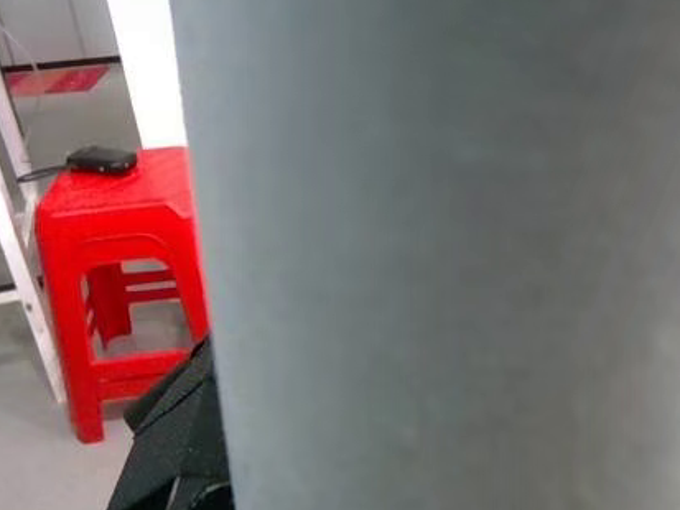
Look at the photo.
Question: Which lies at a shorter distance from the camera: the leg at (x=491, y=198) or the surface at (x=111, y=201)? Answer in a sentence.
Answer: Of the two, the leg at (x=491, y=198) and the surface at (x=111, y=201), the one nearest the camera is the leg at (x=491, y=198).

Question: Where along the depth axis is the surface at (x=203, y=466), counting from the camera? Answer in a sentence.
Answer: Along the camera's viewing axis, the surface at (x=203, y=466) is 6.7 cm out.

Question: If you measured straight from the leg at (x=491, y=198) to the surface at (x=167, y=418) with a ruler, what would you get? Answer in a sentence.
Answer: distance from the leg at (x=491, y=198) to the surface at (x=167, y=418) is roughly 4.9 cm

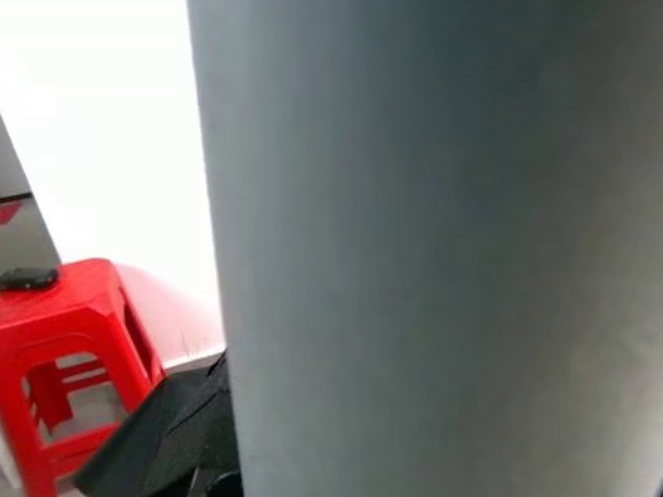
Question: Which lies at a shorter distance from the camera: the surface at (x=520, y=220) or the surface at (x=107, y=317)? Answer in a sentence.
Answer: Of the two, the surface at (x=520, y=220) and the surface at (x=107, y=317), the one nearest the camera is the surface at (x=520, y=220).

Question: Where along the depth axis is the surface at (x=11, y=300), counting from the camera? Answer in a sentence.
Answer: Along the camera's viewing axis, the surface at (x=11, y=300) is 101.9 cm out.

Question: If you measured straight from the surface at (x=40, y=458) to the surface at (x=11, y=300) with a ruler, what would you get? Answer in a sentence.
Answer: distance from the surface at (x=40, y=458) to the surface at (x=11, y=300) is roughly 33.4 cm

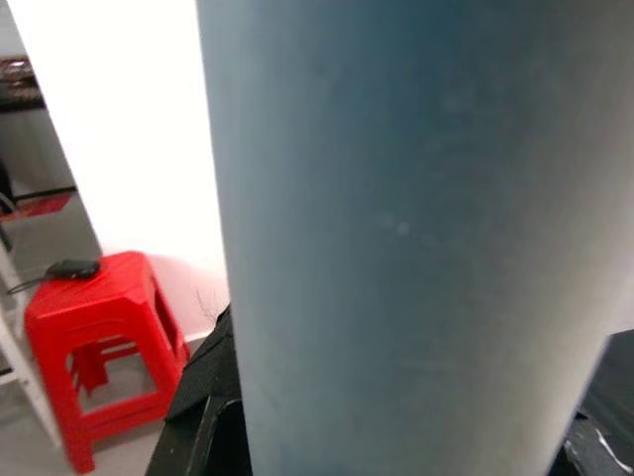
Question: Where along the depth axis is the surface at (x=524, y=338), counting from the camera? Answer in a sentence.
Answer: Along the camera's viewing axis, the surface at (x=524, y=338) is 4.9 cm out.

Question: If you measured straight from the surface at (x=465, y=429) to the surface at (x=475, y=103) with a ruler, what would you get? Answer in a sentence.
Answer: distance from the surface at (x=465, y=429) to the surface at (x=475, y=103) is roughly 4.3 cm

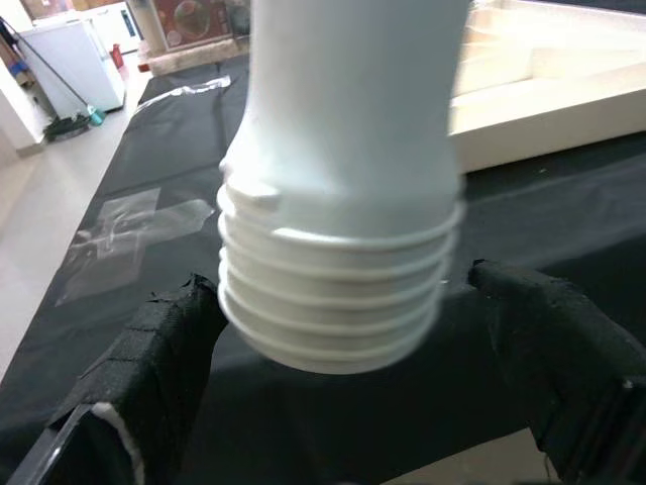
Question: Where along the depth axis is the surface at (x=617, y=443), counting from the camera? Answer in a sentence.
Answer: Along the camera's viewing axis, the surface at (x=617, y=443) is 6.1 cm out.

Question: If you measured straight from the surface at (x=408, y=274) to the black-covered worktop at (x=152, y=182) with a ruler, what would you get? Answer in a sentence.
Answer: distance from the surface at (x=408, y=274) to the black-covered worktop at (x=152, y=182) is roughly 41.5 cm

